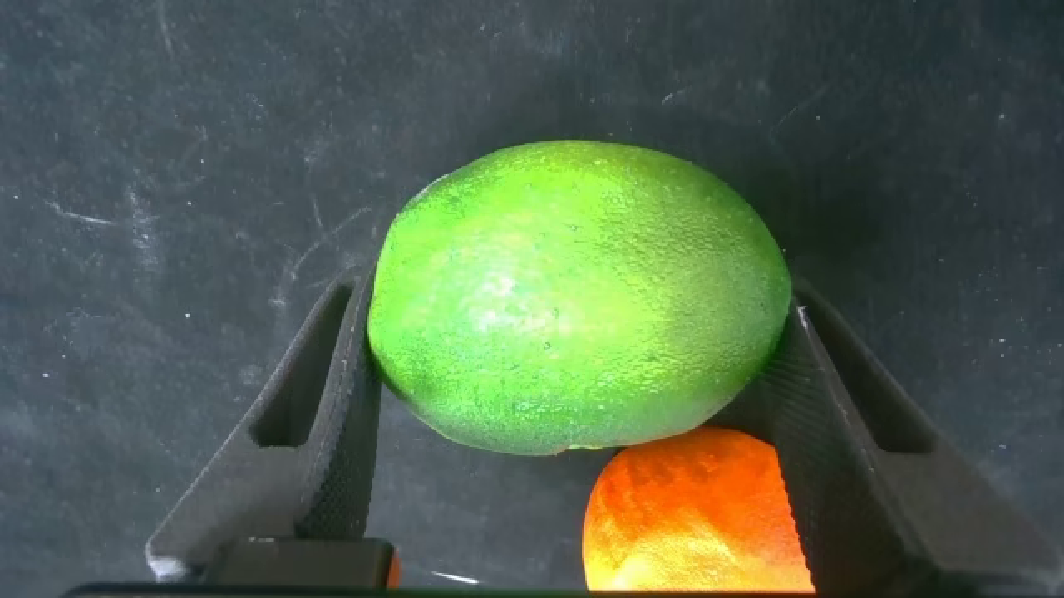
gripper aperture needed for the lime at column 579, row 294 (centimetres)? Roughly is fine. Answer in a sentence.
The lime at column 579, row 294 has a width of 5 centimetres.
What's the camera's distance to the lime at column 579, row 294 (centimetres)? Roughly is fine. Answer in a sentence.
Seen from the camera, the lime at column 579, row 294 lies at a depth of 8 centimetres.
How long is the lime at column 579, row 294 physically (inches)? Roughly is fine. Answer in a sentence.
Tip to tip, the lime at column 579, row 294 measures about 3 inches.
